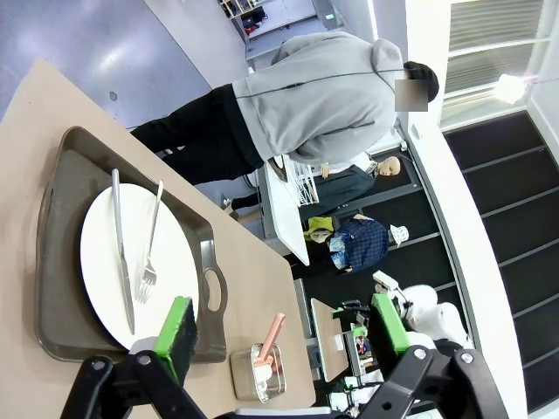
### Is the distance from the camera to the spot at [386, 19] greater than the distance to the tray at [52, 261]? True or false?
True.

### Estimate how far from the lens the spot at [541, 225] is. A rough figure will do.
~294 cm.

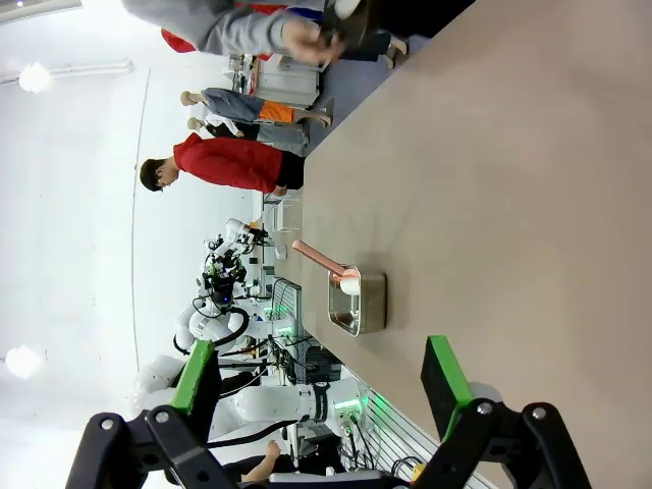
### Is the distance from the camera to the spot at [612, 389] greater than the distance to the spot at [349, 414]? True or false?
False.

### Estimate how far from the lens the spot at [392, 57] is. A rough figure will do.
~241 cm.

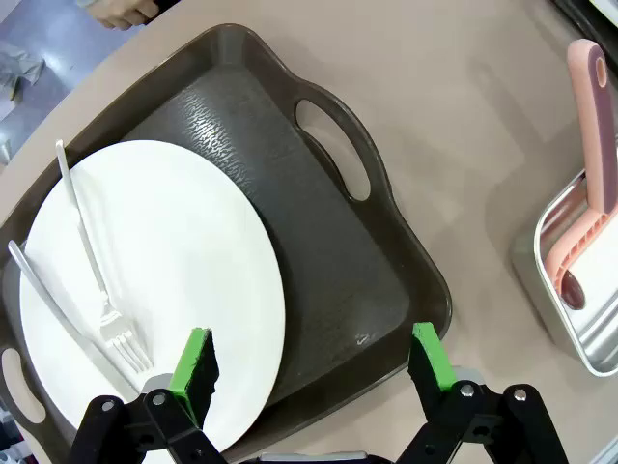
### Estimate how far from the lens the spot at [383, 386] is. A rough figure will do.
~23 cm.

